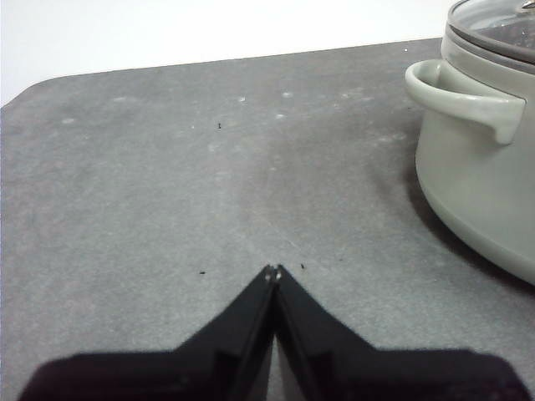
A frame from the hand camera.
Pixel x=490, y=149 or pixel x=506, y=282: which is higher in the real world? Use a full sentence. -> Of pixel x=490, y=149 and pixel x=506, y=282, pixel x=490, y=149 is higher.
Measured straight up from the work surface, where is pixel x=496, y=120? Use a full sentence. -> Relative to the work surface, the height of pixel x=496, y=120 is 112mm.
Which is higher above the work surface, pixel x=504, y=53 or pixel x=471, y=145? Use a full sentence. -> The one that's higher is pixel x=504, y=53.
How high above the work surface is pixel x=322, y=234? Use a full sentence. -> Relative to the work surface, the height of pixel x=322, y=234 is 0mm.
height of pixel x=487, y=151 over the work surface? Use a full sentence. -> Measured up from the work surface, pixel x=487, y=151 is at 89mm.
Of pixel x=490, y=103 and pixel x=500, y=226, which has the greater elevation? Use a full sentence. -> The one that's higher is pixel x=490, y=103.
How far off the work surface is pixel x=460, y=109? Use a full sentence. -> Relative to the work surface, the height of pixel x=460, y=109 is 117mm.
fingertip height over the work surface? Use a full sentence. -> The tool tip's height over the work surface is 99mm.
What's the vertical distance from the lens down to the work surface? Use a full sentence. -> The lens's height over the work surface is 199mm.
